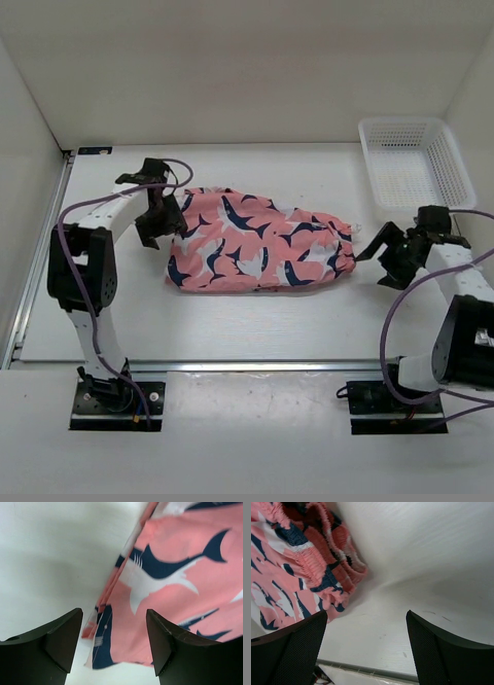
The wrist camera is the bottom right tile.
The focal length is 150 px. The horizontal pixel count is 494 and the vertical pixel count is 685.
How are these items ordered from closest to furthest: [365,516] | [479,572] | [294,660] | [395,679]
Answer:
[294,660] < [479,572] < [365,516] < [395,679]

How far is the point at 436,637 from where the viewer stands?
0.08 m

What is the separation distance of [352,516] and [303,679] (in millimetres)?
160

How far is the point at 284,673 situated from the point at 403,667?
0.847 feet

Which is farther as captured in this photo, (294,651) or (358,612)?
(358,612)

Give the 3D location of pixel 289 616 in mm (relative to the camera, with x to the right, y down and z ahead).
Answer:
(-213, 52, 362)

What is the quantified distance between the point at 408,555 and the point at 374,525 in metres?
0.05

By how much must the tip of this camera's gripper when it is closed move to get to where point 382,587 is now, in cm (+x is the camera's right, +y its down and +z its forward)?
(1.7, -2.8, 5.2)

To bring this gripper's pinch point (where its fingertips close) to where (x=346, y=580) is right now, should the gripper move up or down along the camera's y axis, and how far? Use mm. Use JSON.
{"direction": "up", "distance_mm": 36}

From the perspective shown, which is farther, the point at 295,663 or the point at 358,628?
the point at 358,628

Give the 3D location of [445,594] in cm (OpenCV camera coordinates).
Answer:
(7.8, -0.2, 16.3)

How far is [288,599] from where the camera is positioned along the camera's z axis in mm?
319

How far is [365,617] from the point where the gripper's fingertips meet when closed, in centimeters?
11.1

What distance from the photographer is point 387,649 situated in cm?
28.2

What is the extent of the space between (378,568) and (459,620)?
114mm

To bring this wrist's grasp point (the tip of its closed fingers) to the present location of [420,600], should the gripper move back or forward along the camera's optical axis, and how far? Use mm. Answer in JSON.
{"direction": "forward", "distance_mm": 34}

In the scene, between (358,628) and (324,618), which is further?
(358,628)

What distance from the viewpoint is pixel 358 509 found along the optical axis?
0.16m

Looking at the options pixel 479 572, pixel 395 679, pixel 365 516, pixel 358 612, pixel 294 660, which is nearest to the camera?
pixel 294 660

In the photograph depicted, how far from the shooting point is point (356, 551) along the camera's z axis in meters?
0.19

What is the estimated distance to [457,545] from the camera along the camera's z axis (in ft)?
0.43

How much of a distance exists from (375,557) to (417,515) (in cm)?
6.5

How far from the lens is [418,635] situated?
0.367ft

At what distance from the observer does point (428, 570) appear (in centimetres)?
15.8

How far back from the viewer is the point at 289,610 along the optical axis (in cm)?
34.5

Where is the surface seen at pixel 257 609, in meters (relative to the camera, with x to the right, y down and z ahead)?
(-0.457, 0.053, 0.560)

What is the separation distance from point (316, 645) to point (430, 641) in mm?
88
